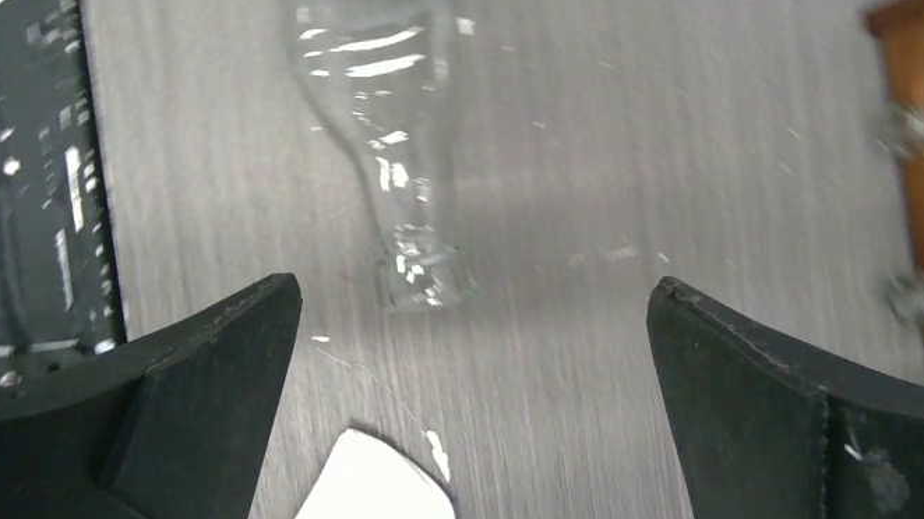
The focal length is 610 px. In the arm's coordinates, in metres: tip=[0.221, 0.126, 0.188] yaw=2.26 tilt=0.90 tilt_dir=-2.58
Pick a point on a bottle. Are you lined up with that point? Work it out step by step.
Bottle: at (374, 21)
Where the gripper would land if it went straight down: (419, 254)
Gap right in the picture ≈ -0.024 m
Gap up in the picture ≈ 0.123 m
Picture right, in the arm's axes = (cos(yaw), sin(yaw)) = (cos(2.26), sin(2.26)) = (-0.636, 0.772)
Picture up, in the arm's axes = (-sin(yaw), cos(yaw)) = (-0.772, -0.636)
Move = gap right * picture right + gap up * picture up = -0.024 * (-0.636, 0.772) + 0.123 * (-0.772, -0.636) = (-0.080, -0.097) m
New position = tip + move = (0.221, 0.126) + (-0.080, -0.097) = (0.141, 0.029) m
Distance to move = sqrt((-0.080)^2 + (-0.097)^2) = 0.126 m
Lined up (within 0.02 m)? 0.126 >= 0.02, so no
